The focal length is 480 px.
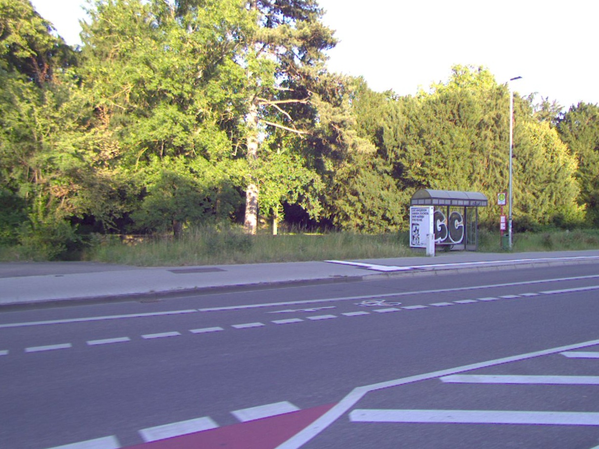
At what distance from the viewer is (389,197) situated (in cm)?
5283

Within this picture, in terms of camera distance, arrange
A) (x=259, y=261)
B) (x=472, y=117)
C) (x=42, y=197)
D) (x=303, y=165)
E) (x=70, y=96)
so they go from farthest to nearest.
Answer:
1. (x=472, y=117)
2. (x=303, y=165)
3. (x=42, y=197)
4. (x=70, y=96)
5. (x=259, y=261)

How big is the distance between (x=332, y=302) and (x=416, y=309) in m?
1.59

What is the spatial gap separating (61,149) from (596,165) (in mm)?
56944

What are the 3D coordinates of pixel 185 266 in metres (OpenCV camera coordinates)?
(-3.35, 1.21, 14.22)

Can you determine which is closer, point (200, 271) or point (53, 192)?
point (200, 271)

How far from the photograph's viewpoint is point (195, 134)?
2572cm

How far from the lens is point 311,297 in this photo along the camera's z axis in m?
9.70

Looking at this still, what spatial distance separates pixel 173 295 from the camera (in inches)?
398

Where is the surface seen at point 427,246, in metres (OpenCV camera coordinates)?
(5.64, 0.95, 21.47)

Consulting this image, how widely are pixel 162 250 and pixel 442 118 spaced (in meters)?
41.2

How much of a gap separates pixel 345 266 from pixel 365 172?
4177 centimetres

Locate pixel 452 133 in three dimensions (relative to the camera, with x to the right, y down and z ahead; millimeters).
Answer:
(15224, -8638, 48312)

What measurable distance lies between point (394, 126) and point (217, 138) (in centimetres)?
3341

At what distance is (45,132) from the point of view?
76.1 ft

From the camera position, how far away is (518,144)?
52.2m

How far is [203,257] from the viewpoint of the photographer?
16620mm

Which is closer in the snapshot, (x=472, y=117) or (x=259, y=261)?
(x=259, y=261)

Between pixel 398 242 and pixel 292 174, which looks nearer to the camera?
pixel 398 242

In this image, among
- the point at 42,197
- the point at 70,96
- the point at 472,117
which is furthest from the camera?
the point at 472,117

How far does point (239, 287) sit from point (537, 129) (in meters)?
54.1

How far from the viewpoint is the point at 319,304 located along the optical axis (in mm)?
8908

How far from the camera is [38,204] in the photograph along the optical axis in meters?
20.9
